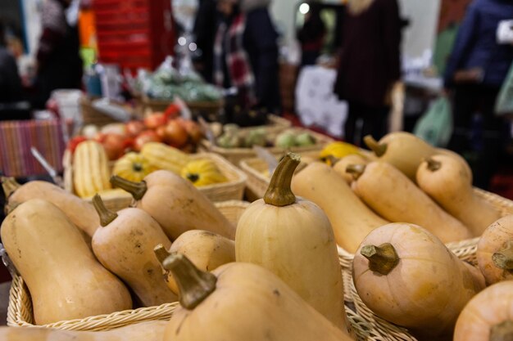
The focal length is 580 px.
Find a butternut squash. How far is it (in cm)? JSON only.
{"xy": [292, 243], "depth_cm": 61.2}
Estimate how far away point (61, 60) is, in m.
3.108
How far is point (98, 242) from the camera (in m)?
0.761
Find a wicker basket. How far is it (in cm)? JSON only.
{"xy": [107, 320], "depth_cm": 66.2}
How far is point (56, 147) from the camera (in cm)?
209.3
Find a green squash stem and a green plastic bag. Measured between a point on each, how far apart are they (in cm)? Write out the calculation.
Green squash stem: pixel (189, 280), depth ≈ 53.6 cm
Green plastic bag: pixel (436, 123), depth ≈ 257.0 cm
Difference across the image ≈ 90.5 cm
Depth difference = 257.0 - 53.6 = 203.4 cm
Total distance = √(difference across the image² + depth difference²) = √(90.5² + 203.4²) = 222.6 cm
